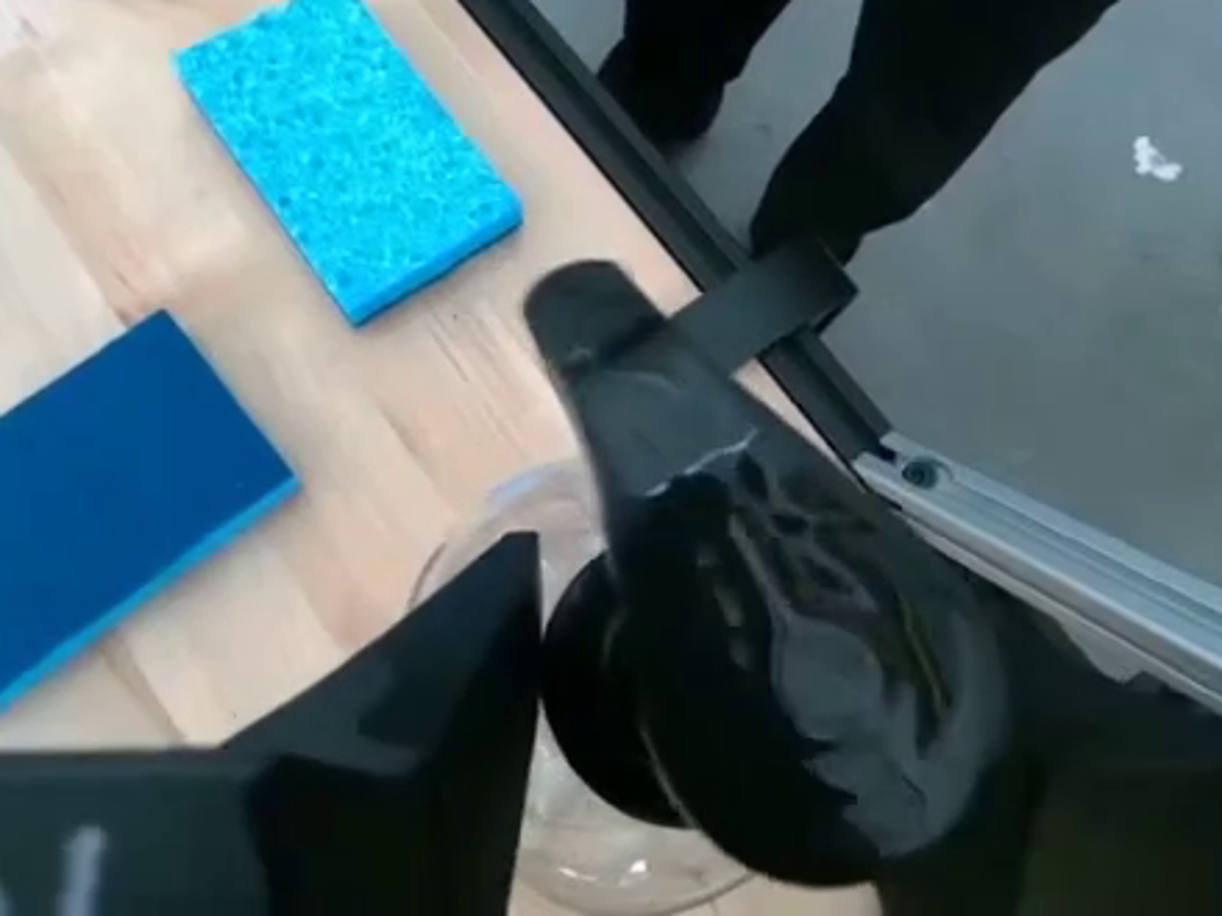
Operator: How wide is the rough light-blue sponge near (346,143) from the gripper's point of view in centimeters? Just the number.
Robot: 6.2
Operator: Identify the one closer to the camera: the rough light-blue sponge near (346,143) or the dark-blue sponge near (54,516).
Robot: dark-blue sponge
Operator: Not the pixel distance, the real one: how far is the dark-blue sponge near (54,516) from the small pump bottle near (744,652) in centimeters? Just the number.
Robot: 23.7
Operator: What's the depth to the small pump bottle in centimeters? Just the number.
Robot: 6.3
